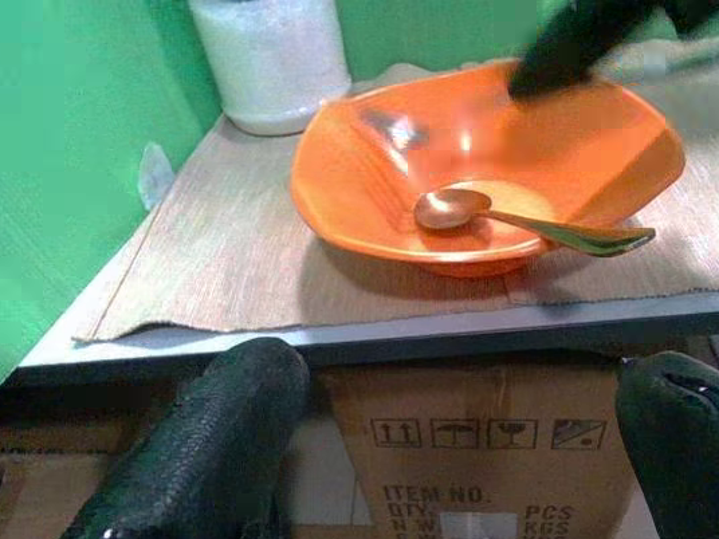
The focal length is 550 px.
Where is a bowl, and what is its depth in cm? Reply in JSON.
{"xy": [585, 154], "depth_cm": 29.2}
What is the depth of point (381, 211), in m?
0.309
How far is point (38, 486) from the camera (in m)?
0.376
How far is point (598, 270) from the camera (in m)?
0.286
